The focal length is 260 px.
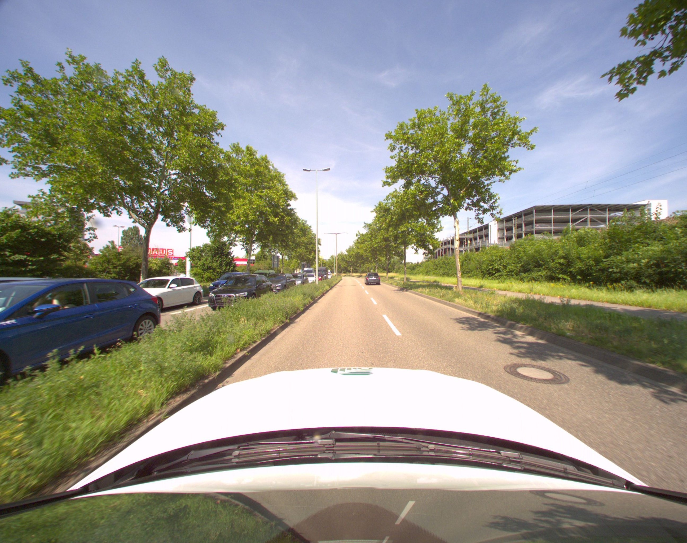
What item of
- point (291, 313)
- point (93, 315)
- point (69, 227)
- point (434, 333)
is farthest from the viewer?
point (69, 227)

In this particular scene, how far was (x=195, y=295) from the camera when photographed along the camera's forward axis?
41.1 ft

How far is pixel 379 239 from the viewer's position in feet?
143

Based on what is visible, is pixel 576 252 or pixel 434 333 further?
pixel 576 252

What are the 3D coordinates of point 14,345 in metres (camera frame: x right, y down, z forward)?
(-4.36, 0.97, 3.36)

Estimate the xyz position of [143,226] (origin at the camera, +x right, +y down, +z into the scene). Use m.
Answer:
(-11.62, -2.42, 14.61)

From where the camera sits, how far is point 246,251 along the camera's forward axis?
3297cm

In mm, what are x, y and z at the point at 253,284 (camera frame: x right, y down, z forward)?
(-4594, 704, 12432)

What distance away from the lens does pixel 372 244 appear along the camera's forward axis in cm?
4437

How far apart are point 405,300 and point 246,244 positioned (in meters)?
20.2

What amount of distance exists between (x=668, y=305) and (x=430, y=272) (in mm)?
46678

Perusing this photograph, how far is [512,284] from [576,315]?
15.9m

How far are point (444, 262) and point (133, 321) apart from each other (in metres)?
52.8

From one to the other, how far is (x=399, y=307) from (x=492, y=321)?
161 inches

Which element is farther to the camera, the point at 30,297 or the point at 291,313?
the point at 291,313

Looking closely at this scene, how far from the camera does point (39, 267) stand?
48.8ft

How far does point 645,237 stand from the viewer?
57.3ft

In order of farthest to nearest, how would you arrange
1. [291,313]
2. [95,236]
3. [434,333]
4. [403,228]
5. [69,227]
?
[403,228] > [95,236] > [69,227] > [291,313] > [434,333]

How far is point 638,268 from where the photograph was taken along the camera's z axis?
46.4ft

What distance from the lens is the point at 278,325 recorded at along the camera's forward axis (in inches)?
270

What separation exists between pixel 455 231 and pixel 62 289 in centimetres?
1540

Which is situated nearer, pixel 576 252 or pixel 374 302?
pixel 374 302

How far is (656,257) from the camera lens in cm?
1375
